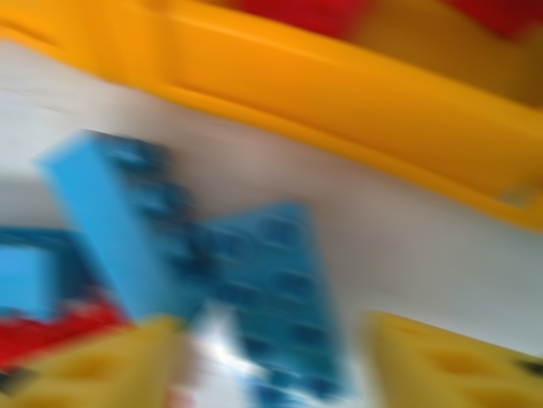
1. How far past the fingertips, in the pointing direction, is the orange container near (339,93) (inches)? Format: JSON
{"estimate_in": 0.3}
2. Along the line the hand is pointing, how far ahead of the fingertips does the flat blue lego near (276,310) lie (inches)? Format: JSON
{"estimate_in": 0.4}
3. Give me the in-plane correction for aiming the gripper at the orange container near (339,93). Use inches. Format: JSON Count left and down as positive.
{"left_in": -0.6, "down_in": -2.4}
